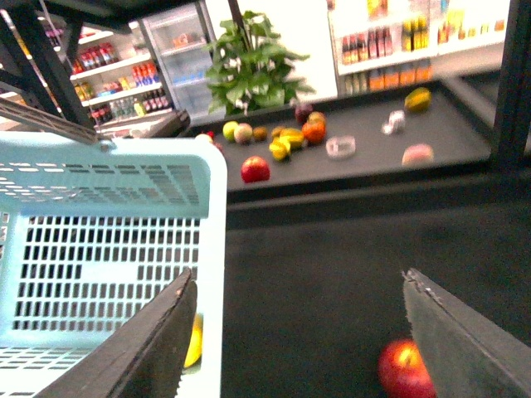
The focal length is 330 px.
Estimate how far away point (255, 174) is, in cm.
106.2
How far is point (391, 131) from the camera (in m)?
1.17
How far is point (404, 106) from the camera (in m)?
1.34
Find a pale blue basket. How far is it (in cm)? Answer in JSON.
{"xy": [104, 221], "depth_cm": 52.3}
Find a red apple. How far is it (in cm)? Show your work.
Pixel: (255, 167)
Opposite edges: (241, 171), (269, 167)
Size in the image = √((269 - 241)² + (171 - 167)²) = 28 px
Actual size ≈ 9.1 cm
Depth = focal length · actual size / size in the image = 330 · 9.1 / 28 = 107.2 cm
